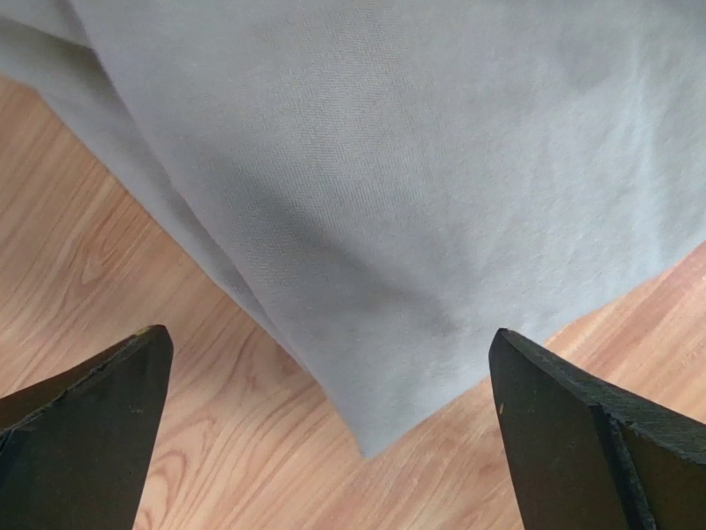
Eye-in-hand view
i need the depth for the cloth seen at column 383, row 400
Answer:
about 211 mm
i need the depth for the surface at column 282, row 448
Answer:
about 210 mm
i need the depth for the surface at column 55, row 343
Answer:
about 174 mm
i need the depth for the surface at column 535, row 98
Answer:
about 175 mm
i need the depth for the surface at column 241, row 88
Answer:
about 155 mm
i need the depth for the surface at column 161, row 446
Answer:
about 197 mm
